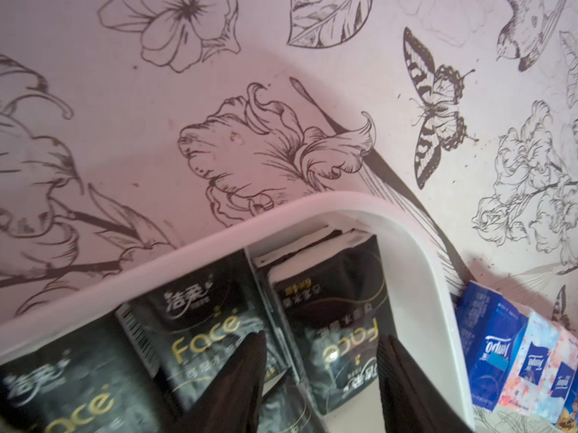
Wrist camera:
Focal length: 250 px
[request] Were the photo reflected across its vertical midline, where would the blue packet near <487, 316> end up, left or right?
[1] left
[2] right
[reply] 1
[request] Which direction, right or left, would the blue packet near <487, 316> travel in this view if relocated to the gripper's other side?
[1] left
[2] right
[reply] 1
